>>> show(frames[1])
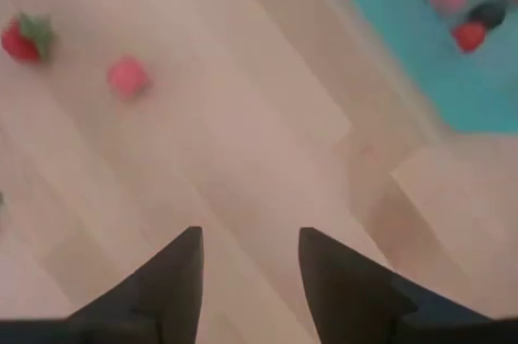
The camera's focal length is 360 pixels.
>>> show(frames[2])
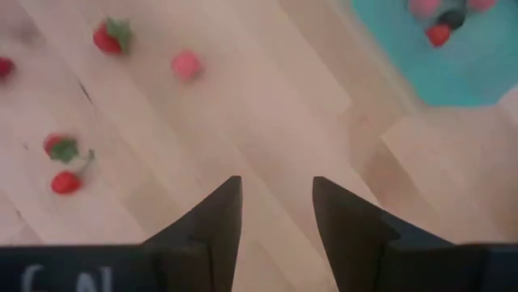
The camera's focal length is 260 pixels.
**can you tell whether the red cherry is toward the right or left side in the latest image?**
right

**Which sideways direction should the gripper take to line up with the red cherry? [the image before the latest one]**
right

